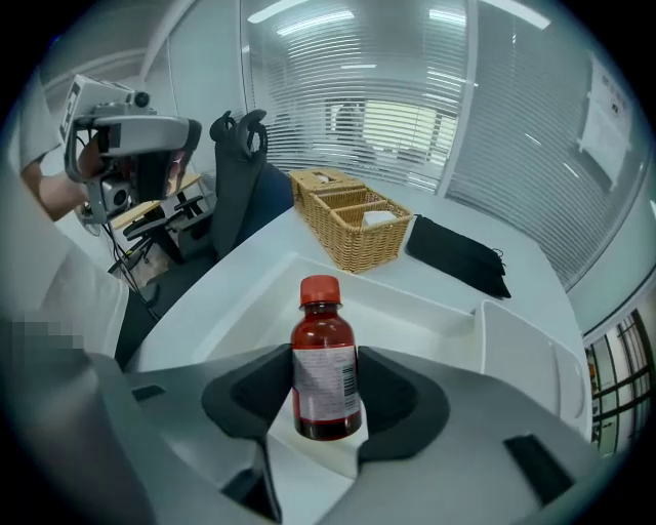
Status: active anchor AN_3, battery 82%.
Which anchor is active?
The active anchor is AN_3.
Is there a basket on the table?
Yes, there is a basket on the table.
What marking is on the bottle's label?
The label has printed text and a barcode.
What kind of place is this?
It looks like an office-style room with a white table and glass walls with blinds.
When you look at this photo, can you tell me which of the two, point 388,235 or point 249,272, is positioned farther away from the camera that took it?
point 249,272
Would the bottle @ 327,375 be farther from the viewpoint than the box @ 410,298?
No
Using depth, how far is the box @ 410,298 from the bottle @ 327,375, in centimeters?
11
